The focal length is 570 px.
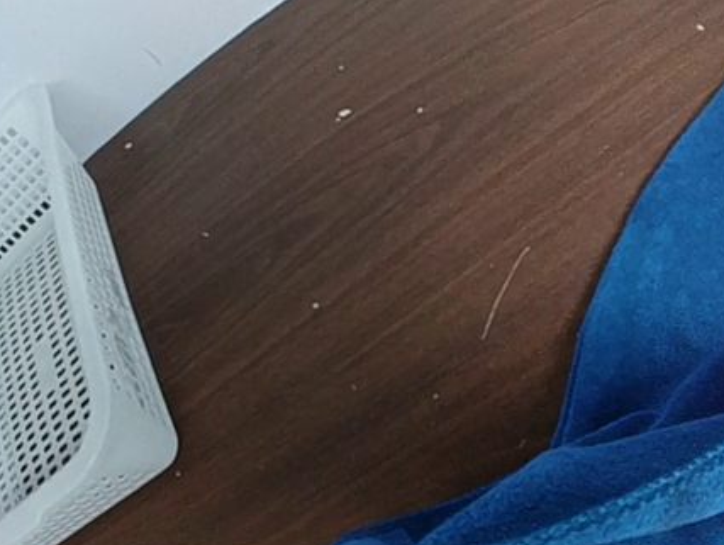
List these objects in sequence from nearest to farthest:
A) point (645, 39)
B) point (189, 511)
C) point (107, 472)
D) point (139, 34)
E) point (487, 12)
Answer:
1. point (107, 472)
2. point (189, 511)
3. point (645, 39)
4. point (487, 12)
5. point (139, 34)

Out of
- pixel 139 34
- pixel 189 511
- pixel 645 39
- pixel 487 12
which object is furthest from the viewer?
pixel 139 34

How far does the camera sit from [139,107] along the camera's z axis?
488mm

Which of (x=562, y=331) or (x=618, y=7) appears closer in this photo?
(x=562, y=331)

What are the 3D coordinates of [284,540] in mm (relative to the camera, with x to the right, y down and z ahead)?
(-40, 139, 272)

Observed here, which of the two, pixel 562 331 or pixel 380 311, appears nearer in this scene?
pixel 562 331

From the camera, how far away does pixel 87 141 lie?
48.2 centimetres

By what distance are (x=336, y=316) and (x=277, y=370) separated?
0.05m

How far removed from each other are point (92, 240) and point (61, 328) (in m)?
0.10

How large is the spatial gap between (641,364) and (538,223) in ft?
0.31

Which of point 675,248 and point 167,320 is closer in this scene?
point 675,248

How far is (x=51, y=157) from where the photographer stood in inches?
12.64

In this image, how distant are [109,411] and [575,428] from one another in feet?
0.66

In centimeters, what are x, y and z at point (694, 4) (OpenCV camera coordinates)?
(22.8, -18.6, 31.9)

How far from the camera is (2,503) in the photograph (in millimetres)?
351

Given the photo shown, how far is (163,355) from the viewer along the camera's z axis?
35.5 centimetres

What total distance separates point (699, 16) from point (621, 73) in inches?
3.24

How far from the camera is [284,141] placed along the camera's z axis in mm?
396

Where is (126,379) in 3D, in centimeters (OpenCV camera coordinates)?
(-12.1, 5.4, 27.3)

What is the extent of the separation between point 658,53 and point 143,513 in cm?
43.1

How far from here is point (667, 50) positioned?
31.2 centimetres

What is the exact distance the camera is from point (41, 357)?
39.5 centimetres

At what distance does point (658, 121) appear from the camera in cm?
29.4
